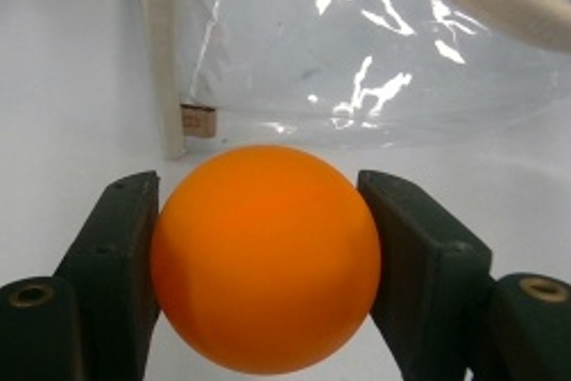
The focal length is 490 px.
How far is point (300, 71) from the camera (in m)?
0.291
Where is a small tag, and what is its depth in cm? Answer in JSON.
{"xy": [198, 116], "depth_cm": 24.3}
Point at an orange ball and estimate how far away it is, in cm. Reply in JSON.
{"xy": [266, 250], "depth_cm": 8.6}
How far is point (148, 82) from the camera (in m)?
0.302
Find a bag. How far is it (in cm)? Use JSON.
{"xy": [352, 46], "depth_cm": 28.9}
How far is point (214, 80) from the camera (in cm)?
29.7
